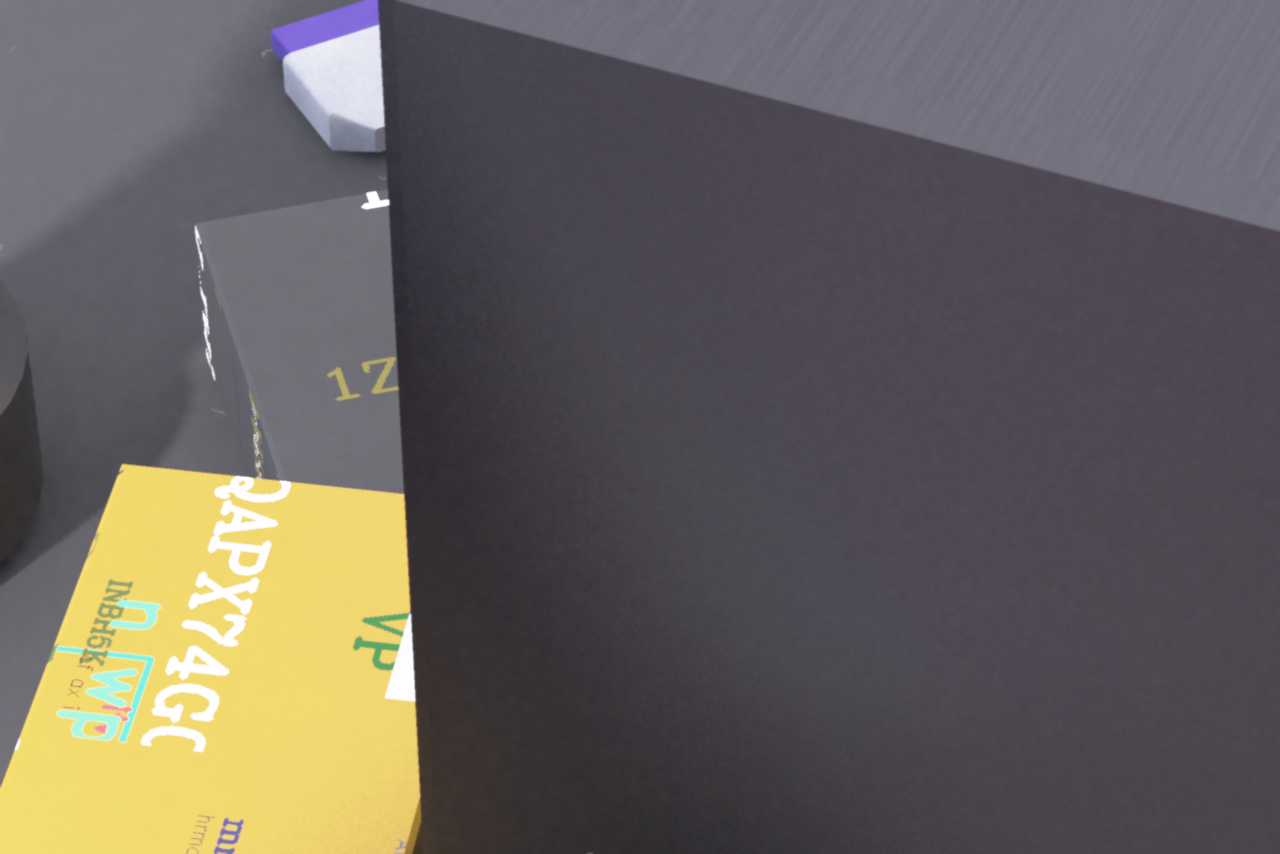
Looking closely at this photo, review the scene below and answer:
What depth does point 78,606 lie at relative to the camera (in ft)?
1.984

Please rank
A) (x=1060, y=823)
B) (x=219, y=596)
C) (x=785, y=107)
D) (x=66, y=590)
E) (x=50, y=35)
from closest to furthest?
(x=785, y=107), (x=1060, y=823), (x=219, y=596), (x=66, y=590), (x=50, y=35)

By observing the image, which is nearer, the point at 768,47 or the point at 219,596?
the point at 768,47

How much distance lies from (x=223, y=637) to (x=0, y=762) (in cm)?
10.2

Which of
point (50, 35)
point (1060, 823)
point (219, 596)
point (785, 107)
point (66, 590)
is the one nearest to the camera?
point (785, 107)

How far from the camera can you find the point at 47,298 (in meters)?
0.773

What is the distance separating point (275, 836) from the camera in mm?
573

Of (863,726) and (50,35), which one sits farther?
(50,35)

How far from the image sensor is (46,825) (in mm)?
575

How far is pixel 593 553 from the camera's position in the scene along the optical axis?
19.59 inches

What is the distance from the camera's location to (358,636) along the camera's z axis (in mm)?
600

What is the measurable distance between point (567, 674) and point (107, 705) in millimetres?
100

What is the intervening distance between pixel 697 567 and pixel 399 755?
0.336ft

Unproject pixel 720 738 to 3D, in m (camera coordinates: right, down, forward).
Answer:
(0.009, 0.035, 0.508)

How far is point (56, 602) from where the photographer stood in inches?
28.20

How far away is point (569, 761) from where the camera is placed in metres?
0.521

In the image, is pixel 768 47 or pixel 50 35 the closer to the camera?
pixel 768 47

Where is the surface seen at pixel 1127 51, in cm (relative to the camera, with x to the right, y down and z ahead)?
(4.8, -3.7, 45.3)

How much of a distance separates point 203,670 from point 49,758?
2.4 cm

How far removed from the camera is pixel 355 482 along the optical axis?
693 mm

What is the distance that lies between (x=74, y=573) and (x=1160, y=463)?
0.302 meters

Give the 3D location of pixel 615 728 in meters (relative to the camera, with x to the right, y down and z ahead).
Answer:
(-0.003, 0.034, 0.514)

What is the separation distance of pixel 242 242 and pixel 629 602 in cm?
25.0
